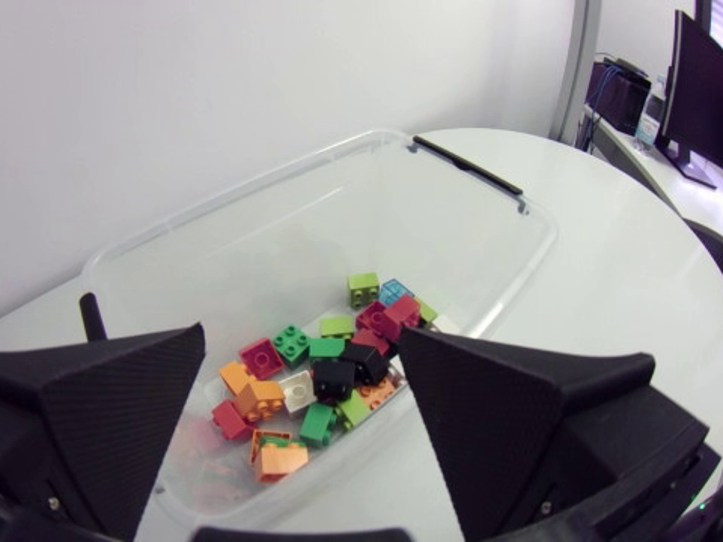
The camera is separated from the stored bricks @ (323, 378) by 26 cm.
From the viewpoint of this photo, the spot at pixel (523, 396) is 5 cm away.
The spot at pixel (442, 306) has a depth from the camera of 34 cm.
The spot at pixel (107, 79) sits 27 cm from the camera.
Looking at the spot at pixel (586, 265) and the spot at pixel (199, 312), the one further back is the spot at pixel (586, 265).
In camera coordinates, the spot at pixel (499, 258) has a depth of 27 cm.
